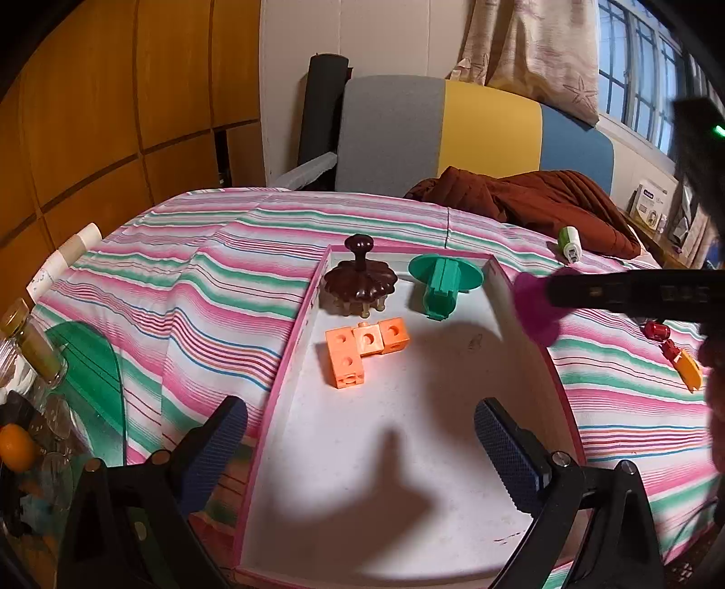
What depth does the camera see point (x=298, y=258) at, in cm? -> 33.3 centimeters
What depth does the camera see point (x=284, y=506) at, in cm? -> 13.0 centimeters
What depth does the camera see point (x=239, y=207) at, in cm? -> 48.5 centimeters
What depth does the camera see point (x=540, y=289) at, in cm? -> 14.9 centimeters
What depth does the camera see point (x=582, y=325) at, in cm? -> 24.7 centimeters
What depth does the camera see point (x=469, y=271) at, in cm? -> 26.0 centimeters
